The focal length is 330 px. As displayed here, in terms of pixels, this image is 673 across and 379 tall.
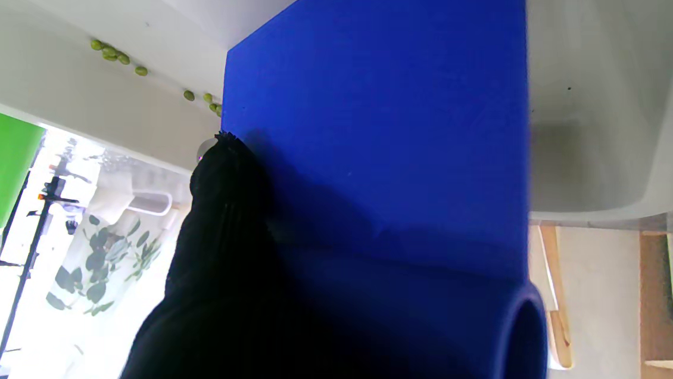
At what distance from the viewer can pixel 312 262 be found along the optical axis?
7.5 centimetres

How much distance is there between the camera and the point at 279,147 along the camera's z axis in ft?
0.327

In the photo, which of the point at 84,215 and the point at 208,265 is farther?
the point at 84,215

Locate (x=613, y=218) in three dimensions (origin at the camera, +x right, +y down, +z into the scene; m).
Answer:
(0.117, 0.012, 0.140)

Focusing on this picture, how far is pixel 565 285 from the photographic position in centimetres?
32.3

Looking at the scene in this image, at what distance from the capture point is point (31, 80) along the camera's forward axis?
0.136 meters

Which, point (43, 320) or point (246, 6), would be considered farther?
point (43, 320)

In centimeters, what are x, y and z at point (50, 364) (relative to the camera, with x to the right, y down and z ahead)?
(-80.6, 49.5, 86.9)

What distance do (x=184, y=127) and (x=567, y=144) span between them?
19.3 cm

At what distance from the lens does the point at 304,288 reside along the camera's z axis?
7.2 cm

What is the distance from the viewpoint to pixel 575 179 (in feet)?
0.479

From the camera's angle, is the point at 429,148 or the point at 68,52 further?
the point at 68,52

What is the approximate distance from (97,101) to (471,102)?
171 mm

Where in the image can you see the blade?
(381,111)

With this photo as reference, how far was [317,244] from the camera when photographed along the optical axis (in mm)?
81

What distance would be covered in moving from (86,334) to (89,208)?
394 millimetres

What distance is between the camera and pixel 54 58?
14.0cm

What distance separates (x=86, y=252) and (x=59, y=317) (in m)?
0.196
